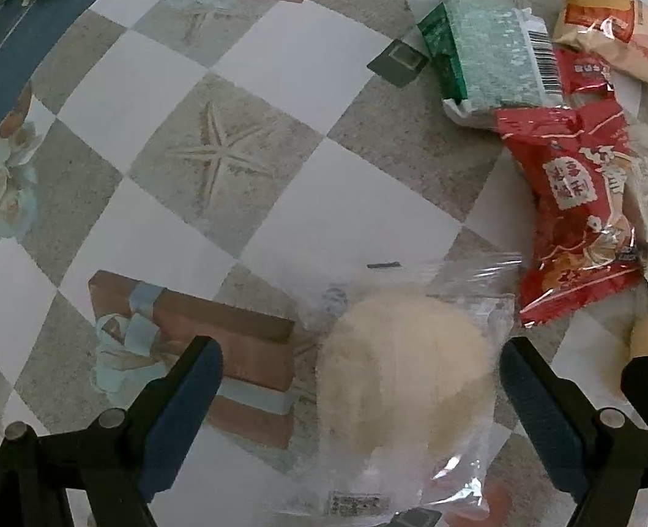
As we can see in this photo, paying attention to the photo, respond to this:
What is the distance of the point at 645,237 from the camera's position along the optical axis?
122 millimetres

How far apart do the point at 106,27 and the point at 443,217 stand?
211mm

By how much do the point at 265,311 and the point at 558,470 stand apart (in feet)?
0.36

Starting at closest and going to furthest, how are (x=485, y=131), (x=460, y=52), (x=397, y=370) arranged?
(x=397, y=370) < (x=460, y=52) < (x=485, y=131)

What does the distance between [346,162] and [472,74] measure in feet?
0.20

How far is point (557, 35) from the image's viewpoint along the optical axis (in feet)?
0.47

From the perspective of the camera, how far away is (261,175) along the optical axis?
0.15 meters

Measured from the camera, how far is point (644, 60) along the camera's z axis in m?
0.13

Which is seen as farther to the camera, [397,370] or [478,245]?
[478,245]

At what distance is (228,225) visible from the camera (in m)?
0.14

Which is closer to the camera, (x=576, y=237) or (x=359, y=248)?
(x=576, y=237)

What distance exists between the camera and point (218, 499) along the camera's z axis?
130 millimetres

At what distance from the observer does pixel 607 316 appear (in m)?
0.14

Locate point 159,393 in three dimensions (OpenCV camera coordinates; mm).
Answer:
(-41, 32, 83)

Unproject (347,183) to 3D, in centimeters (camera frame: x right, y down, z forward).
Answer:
(0.9, -3.1, 14.6)

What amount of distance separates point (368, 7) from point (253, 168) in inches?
4.06

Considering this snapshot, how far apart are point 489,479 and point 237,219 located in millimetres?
151

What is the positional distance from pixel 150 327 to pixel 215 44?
5.21 inches

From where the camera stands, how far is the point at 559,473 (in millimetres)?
64

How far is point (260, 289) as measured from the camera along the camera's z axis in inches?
5.57

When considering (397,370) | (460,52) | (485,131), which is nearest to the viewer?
(397,370)

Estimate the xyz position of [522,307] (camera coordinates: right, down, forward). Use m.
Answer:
(0.074, 0.018, 0.126)
